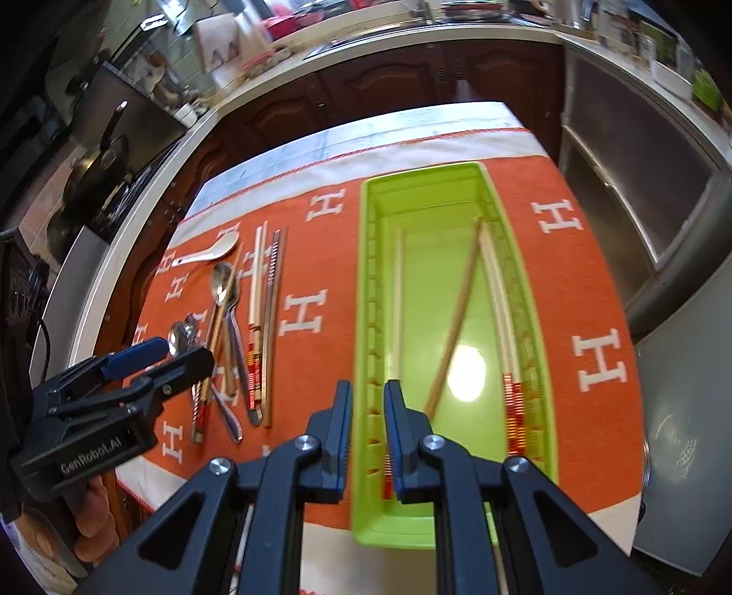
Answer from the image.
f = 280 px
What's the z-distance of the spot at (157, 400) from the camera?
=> 0.106 m
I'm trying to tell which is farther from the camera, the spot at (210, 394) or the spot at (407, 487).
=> The spot at (210, 394)
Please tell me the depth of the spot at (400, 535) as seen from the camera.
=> 0.131 m
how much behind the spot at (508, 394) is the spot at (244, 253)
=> 0.168 m
